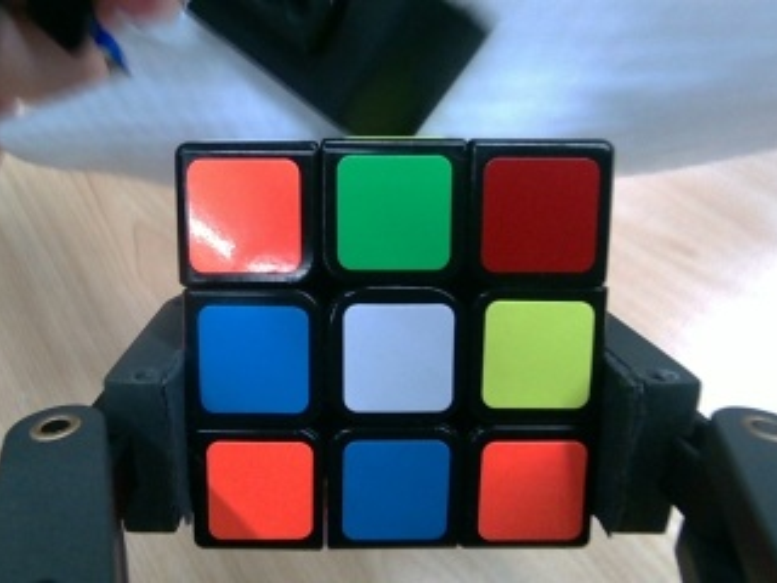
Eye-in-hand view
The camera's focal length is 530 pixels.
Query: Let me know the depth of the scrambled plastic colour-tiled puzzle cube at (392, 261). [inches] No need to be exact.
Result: Around 3 inches
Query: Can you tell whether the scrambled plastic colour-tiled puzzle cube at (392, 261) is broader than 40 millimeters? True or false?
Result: True
